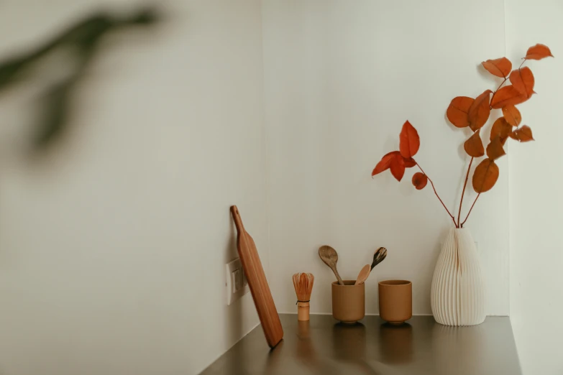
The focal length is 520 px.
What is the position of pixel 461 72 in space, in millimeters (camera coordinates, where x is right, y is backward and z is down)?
(511, -1469, -326)

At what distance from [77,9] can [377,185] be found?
1.07m

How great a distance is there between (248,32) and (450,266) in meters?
0.83

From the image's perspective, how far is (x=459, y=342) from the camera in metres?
1.23

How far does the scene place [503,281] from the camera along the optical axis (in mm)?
1449

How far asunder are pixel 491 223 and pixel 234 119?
2.55 feet

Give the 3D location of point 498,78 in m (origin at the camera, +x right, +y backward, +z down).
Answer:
(0.61, -1.44, -0.30)

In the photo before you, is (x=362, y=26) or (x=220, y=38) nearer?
(x=220, y=38)

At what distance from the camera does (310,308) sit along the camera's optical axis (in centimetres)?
156

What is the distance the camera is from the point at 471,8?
1460 mm

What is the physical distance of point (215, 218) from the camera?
3.69ft

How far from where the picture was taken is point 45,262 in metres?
0.55

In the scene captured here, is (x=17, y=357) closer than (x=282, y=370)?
Yes

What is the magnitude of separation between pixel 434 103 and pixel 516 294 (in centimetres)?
62

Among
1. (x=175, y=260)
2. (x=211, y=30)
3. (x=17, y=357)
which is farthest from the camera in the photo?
(x=211, y=30)

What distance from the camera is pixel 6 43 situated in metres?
0.47

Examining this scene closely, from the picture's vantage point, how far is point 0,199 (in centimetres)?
46

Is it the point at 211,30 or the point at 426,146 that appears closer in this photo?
the point at 211,30

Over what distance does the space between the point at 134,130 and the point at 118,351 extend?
0.32 meters

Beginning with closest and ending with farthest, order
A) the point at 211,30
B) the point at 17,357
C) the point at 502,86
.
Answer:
1. the point at 17,357
2. the point at 211,30
3. the point at 502,86

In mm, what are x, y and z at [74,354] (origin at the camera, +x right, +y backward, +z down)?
(-244, -608, 197)

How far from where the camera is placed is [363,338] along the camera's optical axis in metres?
1.29

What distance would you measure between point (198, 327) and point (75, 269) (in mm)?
446
